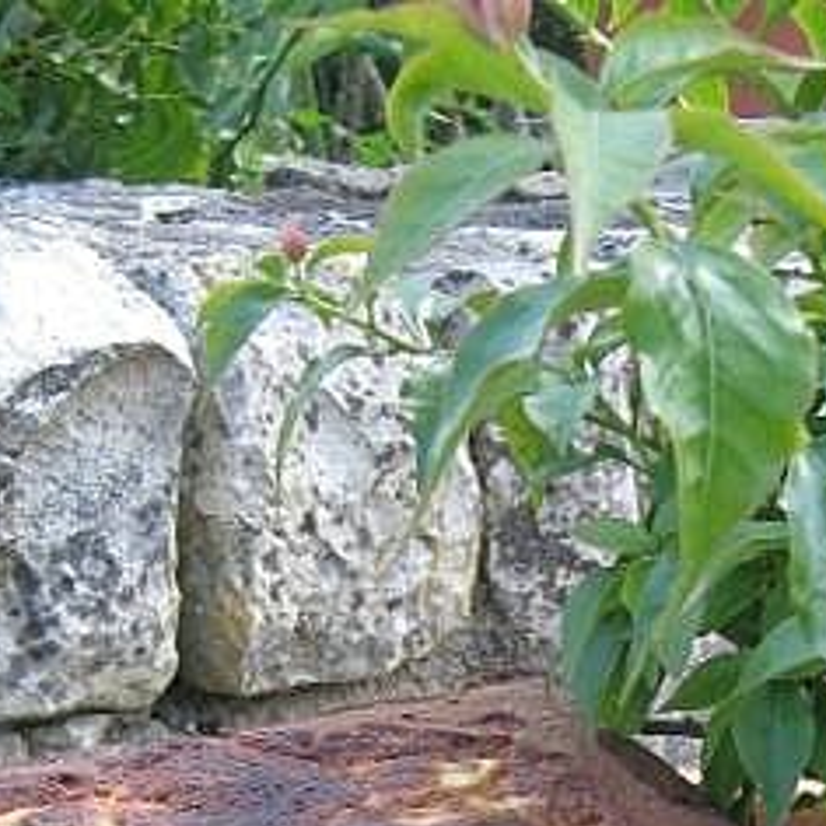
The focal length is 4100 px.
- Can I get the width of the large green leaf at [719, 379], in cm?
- 4.9 cm
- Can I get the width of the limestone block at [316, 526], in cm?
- 16.3 cm
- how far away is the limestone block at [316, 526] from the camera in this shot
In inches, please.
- 71.2 in
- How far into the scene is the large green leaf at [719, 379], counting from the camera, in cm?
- 117.6 cm
